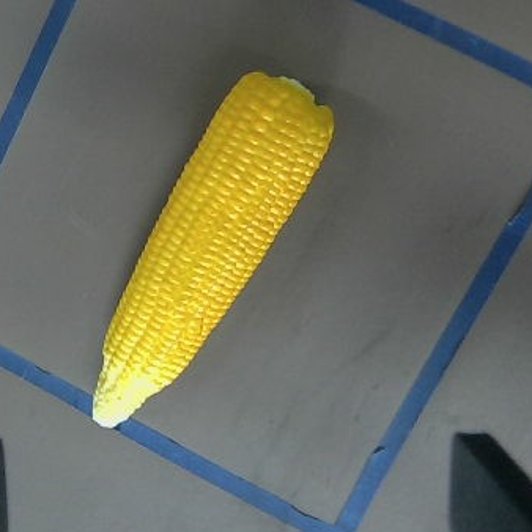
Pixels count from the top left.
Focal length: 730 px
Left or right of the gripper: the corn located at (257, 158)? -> Right.
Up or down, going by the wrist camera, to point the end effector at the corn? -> Up.
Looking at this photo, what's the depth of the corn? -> About 30.5 cm.
